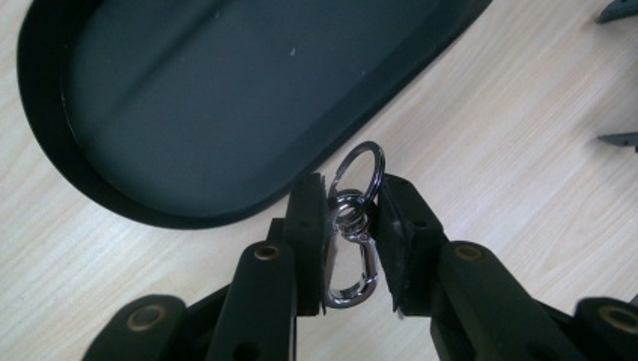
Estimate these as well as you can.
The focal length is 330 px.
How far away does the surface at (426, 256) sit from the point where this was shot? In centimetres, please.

Approximately 7.8 centimetres

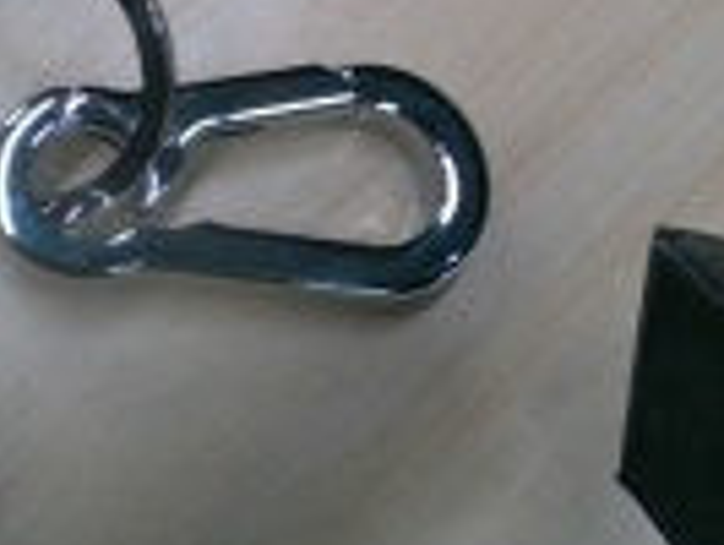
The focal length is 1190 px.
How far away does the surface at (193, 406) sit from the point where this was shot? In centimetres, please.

Approximately 11.4 centimetres

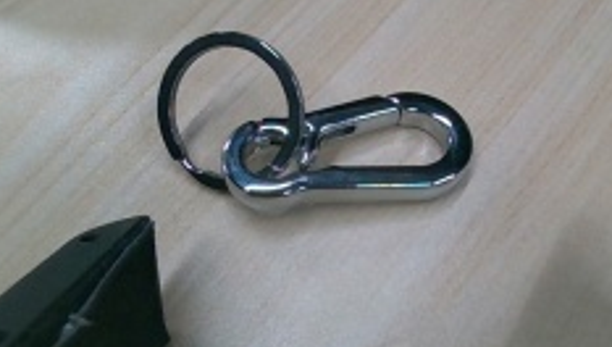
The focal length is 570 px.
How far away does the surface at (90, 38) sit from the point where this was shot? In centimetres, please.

Approximately 14.0 centimetres

